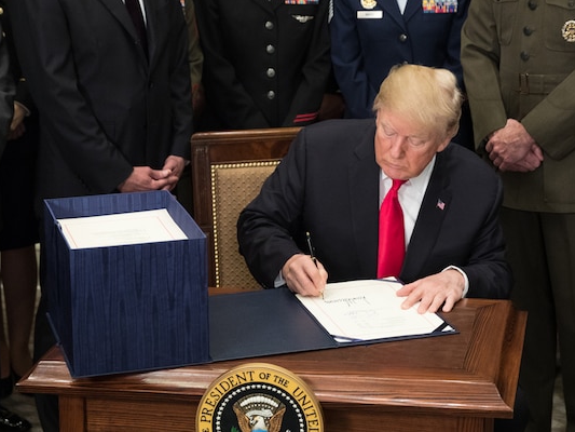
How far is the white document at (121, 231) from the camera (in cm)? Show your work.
Opposite edges: (62, 235), (176, 223)
True size ≈ 20.6 cm
Apparent size = √((176 - 62)² + (235 - 223)²) = 115 px
Focal length ≈ 1170 px
Depth = focal length × true size / apparent size = 1170 × 20.6 / 115 = 209.6 cm
